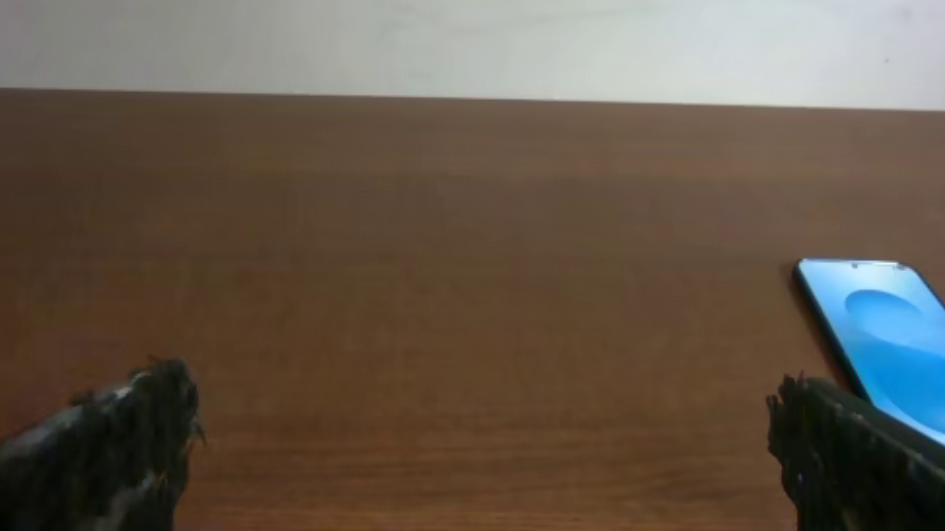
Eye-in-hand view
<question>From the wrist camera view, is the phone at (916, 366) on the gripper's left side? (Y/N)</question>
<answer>N</answer>
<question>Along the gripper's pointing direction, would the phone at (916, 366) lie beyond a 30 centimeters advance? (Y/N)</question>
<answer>N</answer>
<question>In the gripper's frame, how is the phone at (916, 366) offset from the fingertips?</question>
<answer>21.7 centimeters right, then 15.5 centimeters down, then 17.7 centimeters forward</answer>
